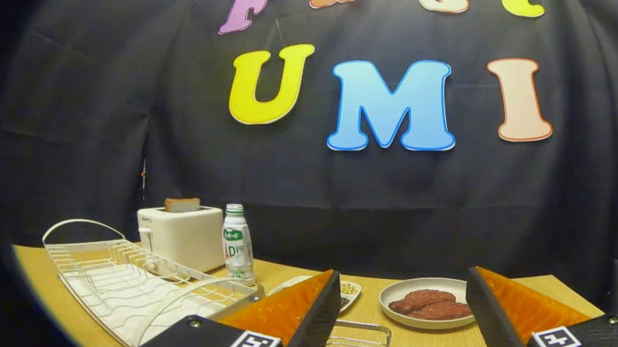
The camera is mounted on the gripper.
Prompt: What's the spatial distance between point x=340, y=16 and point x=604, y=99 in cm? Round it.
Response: Roughly 93 centimetres.

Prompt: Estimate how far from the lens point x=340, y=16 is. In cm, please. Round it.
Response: Roughly 83 centimetres.

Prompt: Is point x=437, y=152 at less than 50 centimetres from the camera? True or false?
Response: False.

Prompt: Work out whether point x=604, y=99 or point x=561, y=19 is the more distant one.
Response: Point x=561, y=19.

